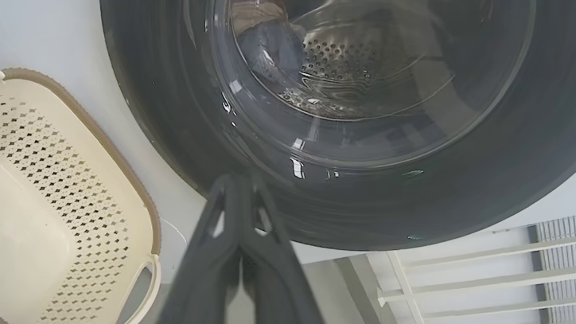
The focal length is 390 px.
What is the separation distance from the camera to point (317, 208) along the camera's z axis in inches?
17.84

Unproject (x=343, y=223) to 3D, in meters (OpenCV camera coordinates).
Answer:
(0.061, 0.068, 0.456)

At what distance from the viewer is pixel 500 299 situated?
167.1 cm

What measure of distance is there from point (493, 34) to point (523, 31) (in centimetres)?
2.3

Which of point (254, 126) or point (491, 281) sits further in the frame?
point (491, 281)

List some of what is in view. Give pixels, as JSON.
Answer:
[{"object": "perforated steel drum", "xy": [329, 55]}]

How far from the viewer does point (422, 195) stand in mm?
428

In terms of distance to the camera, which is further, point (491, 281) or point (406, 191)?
point (491, 281)

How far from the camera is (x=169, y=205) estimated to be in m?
0.535

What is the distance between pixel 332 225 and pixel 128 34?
300mm

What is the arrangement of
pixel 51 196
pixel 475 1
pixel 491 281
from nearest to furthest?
1. pixel 475 1
2. pixel 51 196
3. pixel 491 281

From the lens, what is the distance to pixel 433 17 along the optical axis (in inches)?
14.88

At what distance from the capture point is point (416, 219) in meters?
0.437

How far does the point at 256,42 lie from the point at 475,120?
0.245 metres

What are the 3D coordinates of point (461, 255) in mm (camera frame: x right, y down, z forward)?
(641, 341, 1558)

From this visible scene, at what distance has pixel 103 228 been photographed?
1.713 feet

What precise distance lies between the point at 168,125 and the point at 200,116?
36mm

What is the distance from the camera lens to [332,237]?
467 mm
